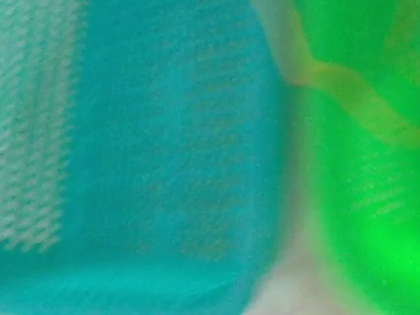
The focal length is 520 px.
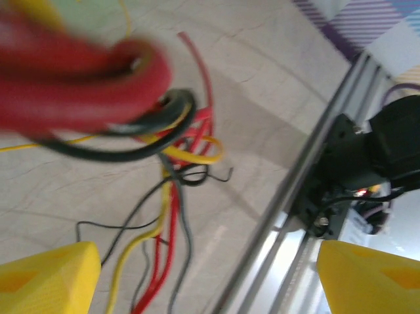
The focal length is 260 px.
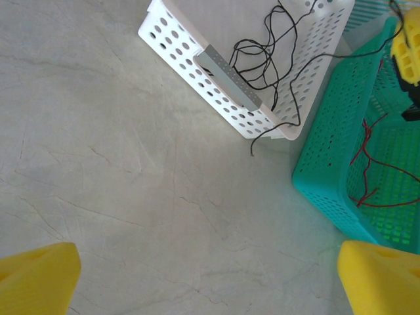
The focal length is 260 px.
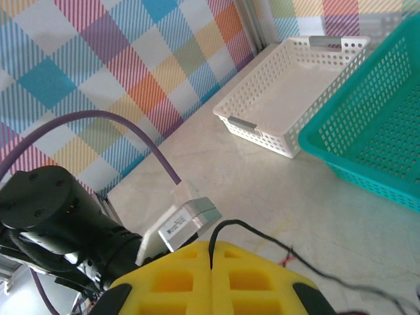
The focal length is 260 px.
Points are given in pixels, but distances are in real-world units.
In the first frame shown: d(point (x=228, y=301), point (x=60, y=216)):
240 mm
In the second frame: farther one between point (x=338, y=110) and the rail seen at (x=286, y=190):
Point (x=338, y=110)
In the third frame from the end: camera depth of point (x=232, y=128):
302 mm
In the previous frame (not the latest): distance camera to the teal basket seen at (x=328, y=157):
351 mm
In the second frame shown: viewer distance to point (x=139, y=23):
296 mm
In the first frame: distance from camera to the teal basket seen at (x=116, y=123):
444 mm
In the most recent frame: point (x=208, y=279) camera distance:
66 mm
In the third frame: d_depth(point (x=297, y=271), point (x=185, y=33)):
176 mm
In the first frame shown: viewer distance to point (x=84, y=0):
484 mm
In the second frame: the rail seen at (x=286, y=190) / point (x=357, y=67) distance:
330 mm
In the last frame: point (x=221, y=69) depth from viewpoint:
859 mm
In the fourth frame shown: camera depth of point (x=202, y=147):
662 mm
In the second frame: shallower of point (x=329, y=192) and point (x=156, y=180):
Point (x=156, y=180)
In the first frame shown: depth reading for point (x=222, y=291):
246 mm
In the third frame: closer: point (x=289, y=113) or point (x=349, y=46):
Point (x=289, y=113)
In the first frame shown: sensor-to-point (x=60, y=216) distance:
434 mm
